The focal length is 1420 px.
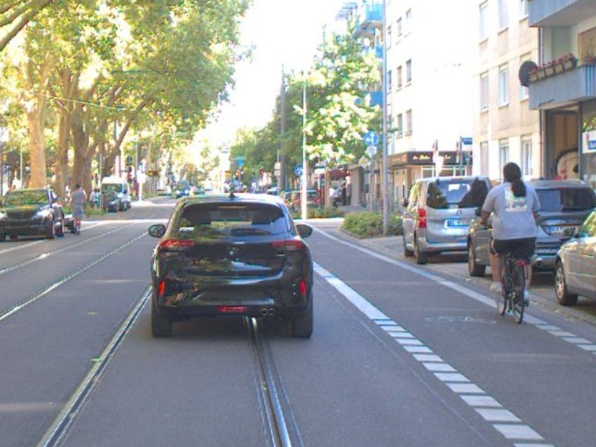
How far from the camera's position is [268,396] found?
1067 cm

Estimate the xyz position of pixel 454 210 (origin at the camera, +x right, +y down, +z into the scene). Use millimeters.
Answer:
(3493, -275, 31860)

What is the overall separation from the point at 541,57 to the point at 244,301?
36134mm

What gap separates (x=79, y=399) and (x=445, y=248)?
22422 mm

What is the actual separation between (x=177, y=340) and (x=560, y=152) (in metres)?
35.4

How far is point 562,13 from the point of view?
44830 mm

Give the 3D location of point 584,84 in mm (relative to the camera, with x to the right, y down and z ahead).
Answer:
(8204, -3826, 41103)

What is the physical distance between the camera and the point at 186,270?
46.1 feet

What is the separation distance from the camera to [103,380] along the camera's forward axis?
38.1 feet

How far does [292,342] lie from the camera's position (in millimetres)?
14401

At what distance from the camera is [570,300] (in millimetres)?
20124

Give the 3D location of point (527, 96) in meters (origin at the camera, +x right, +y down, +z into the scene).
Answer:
(8.27, -4.37, 51.53)

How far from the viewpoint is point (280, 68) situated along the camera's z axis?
78919 millimetres

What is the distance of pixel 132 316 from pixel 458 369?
5.83 metres

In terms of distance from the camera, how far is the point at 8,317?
1723cm

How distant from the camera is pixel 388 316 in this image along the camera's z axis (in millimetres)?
17887
